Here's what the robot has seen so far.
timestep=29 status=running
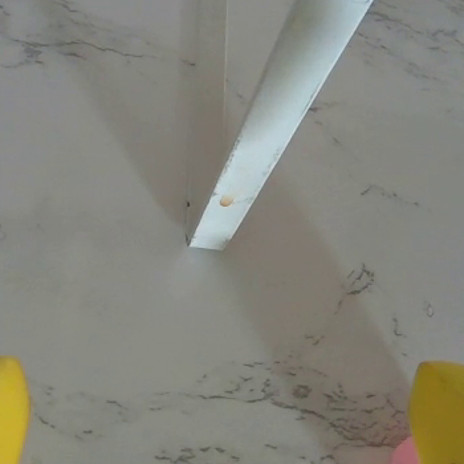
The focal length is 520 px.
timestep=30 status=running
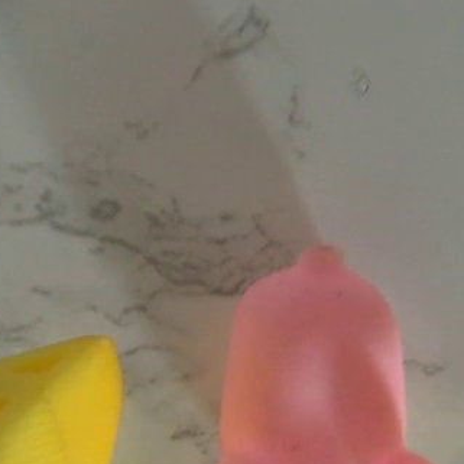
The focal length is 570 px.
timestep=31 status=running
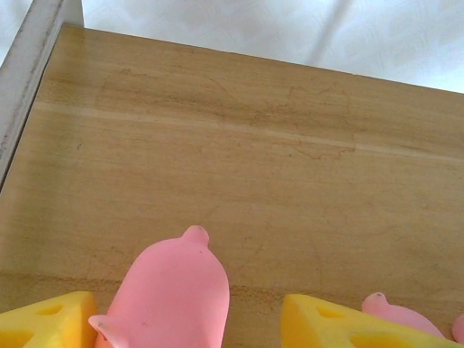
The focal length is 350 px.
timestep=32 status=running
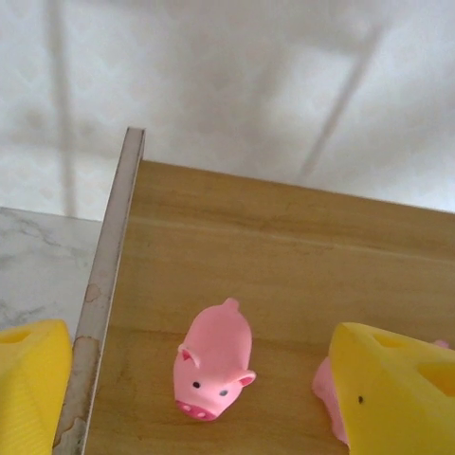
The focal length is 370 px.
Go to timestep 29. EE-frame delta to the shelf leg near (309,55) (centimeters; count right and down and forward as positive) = (1.6, -5.4, 2.7)
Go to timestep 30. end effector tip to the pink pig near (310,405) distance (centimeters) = 1.2
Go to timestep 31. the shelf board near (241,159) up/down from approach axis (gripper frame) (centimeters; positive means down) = -1.7
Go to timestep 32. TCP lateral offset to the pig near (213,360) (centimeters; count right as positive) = 0.5
